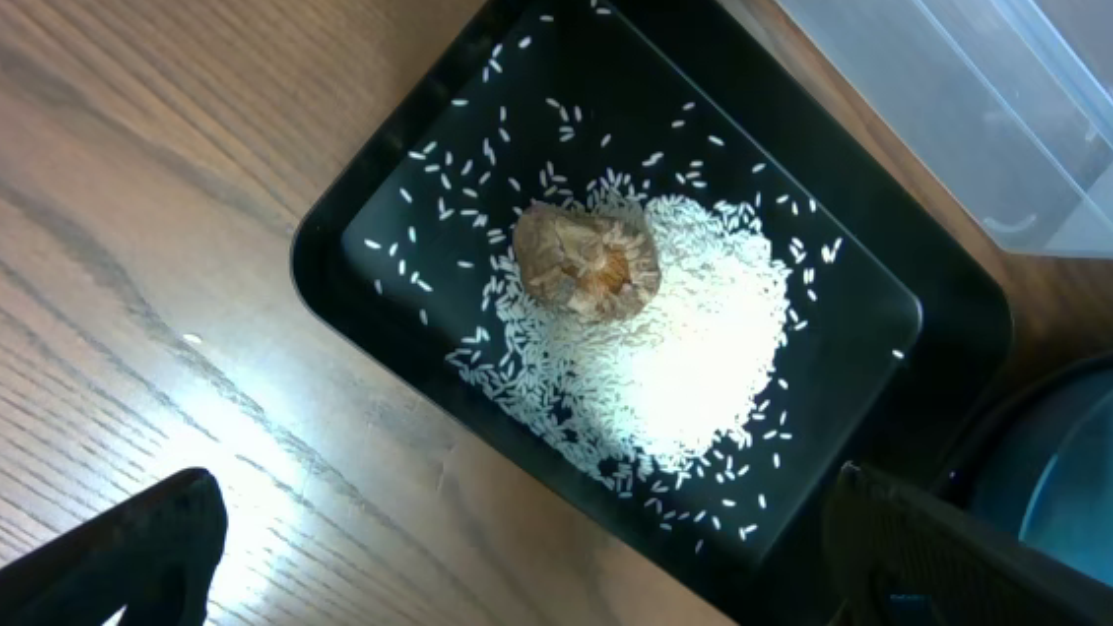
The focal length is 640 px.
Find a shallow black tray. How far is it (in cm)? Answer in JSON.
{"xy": [905, 290], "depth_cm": 31.6}
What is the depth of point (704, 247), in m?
0.289
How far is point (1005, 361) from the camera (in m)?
0.282
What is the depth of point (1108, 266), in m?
0.351
